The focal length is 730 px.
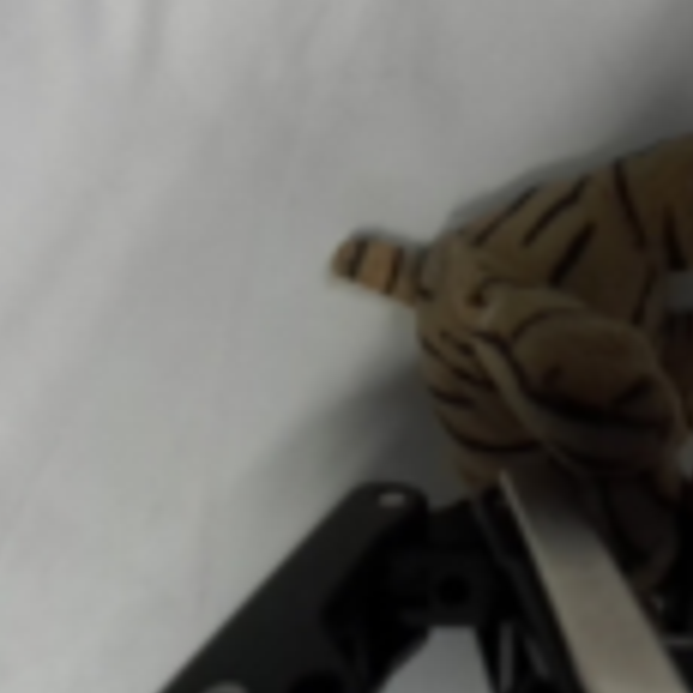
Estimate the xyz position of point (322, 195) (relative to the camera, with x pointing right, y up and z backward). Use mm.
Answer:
(-5, 37, -182)

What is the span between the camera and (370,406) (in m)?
0.191

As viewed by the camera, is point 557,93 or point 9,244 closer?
point 557,93

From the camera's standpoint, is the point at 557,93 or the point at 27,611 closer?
the point at 557,93

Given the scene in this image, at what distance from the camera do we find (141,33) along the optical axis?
0.590 feet

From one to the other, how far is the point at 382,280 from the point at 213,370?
50mm

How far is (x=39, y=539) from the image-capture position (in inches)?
8.23

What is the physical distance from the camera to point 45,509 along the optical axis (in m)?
0.207

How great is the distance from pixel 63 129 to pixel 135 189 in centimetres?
2.1

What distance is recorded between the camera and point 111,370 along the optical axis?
0.647 ft

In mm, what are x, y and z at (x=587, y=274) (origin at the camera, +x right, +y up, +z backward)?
(48, 14, -139)

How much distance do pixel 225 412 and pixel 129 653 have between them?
76 mm

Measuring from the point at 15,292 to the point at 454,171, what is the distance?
113mm

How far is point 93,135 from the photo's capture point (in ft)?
0.610

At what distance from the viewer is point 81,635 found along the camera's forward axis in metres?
0.214

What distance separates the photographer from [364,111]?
0.177 metres
